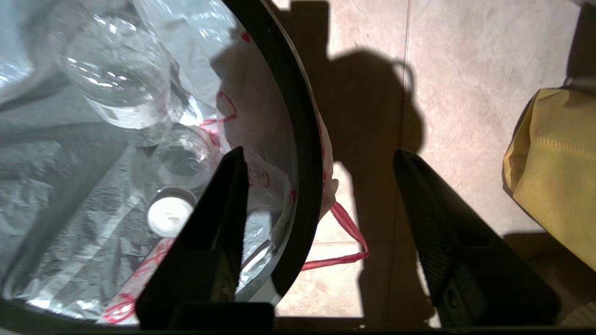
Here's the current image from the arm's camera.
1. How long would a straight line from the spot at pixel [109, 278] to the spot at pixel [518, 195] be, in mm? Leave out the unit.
501
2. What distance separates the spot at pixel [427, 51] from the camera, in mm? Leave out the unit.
399
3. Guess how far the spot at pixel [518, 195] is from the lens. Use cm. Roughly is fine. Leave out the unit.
43
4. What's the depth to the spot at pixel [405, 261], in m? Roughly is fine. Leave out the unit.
0.51
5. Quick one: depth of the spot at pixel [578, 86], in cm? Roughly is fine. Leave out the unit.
40
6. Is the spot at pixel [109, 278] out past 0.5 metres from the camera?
No
